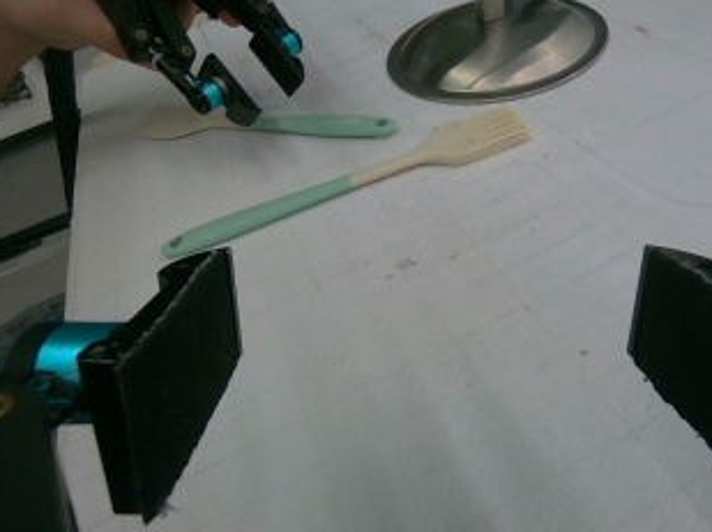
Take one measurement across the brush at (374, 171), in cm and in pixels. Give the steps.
Actual size ~ 19.6 cm
Endpoints: (174, 238), (522, 122)
Size in pixels = sqrt((522 - 174)**2 + (238 - 122)**2) = 367 px
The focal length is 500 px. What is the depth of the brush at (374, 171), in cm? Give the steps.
Distance from the camera = focal length * actual size / size in pixels = 500 * 19.6 / 367 = 26.7 cm
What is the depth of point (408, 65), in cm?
34.3
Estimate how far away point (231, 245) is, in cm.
26.1
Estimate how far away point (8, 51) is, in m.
0.32
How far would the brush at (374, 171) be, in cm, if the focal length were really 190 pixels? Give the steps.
Distance from the camera = focal length * actual size / size in pixels = 190 * 19.6 / 367 = 10.1 cm
